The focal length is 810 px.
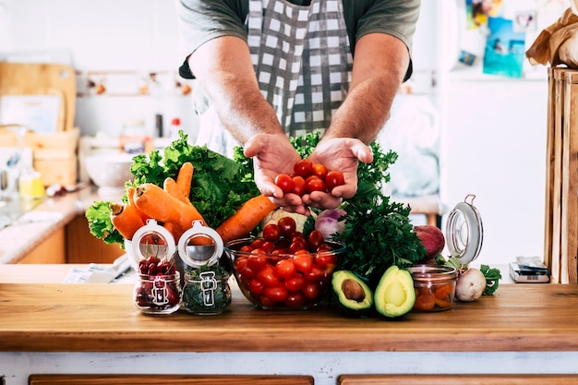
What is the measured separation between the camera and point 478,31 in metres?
3.63

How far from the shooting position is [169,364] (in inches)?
52.2

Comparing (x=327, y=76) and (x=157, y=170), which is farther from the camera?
(x=327, y=76)

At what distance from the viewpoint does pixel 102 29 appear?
4.24 metres

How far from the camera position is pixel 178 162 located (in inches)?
62.4

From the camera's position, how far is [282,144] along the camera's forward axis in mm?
1633

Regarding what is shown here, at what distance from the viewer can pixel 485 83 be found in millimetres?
3670

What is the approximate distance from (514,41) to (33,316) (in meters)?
2.80

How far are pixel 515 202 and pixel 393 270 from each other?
2.54 m

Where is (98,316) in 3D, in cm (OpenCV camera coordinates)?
(-32, 21, 138)

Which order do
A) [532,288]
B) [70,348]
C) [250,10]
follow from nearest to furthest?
1. [70,348]
2. [532,288]
3. [250,10]

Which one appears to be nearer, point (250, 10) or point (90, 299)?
point (90, 299)

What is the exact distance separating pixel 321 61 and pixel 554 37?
803 millimetres

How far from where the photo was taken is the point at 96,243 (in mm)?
3615

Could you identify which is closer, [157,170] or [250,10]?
[157,170]

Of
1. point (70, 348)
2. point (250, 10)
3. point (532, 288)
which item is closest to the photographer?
point (70, 348)

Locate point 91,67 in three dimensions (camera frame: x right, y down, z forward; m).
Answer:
(-1.03, -0.65, 4.27)

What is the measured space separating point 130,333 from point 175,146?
1.43 ft

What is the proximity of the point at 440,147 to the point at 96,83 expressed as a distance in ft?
5.96

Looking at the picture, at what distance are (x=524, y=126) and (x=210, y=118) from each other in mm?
1748

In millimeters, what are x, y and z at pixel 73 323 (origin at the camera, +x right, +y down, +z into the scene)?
(-354, 215, 1336)

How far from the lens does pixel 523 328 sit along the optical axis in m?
1.29

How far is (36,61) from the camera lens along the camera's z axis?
4.20m
